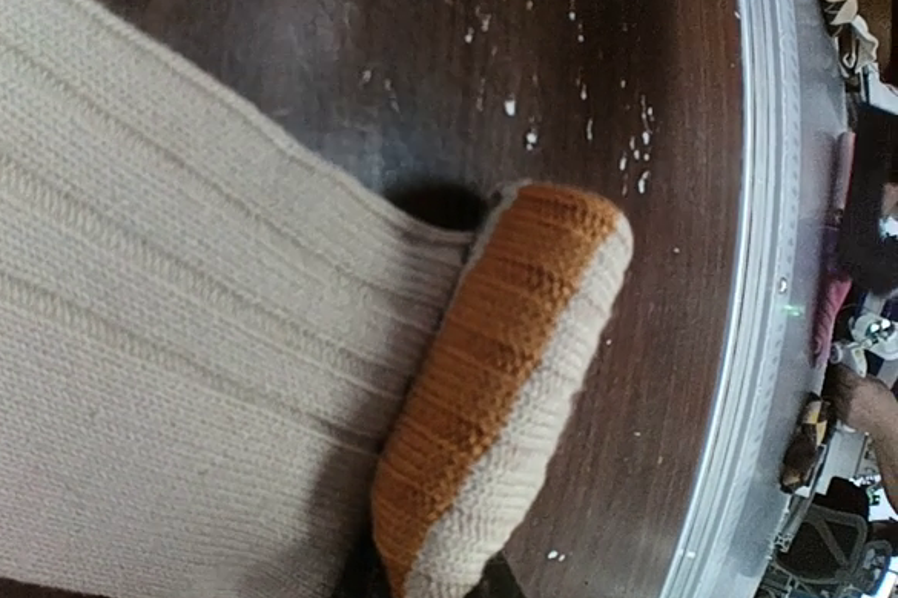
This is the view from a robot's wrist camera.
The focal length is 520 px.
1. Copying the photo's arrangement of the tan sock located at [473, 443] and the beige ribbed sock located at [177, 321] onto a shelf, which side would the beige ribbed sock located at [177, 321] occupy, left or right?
Left
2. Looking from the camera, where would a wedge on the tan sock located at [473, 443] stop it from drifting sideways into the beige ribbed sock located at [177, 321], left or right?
Left
